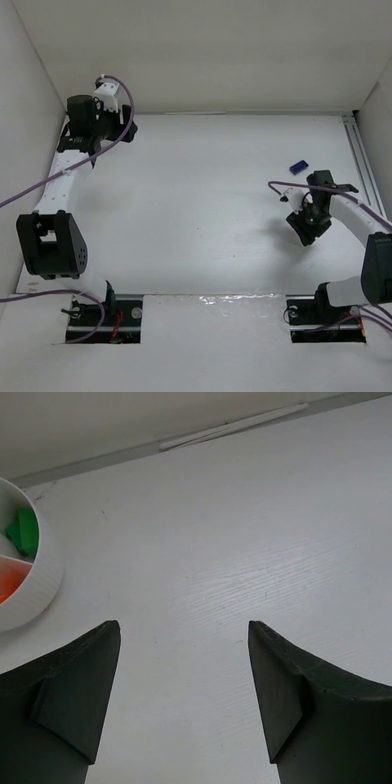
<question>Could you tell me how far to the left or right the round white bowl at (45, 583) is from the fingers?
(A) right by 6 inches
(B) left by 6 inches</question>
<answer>B</answer>
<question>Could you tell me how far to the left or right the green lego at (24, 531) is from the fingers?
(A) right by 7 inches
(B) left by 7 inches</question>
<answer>B</answer>
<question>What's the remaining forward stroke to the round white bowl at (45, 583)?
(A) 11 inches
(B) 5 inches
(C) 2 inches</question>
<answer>B</answer>
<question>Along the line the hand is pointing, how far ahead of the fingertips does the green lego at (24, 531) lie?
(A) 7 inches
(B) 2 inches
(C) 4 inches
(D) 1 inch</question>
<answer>A</answer>
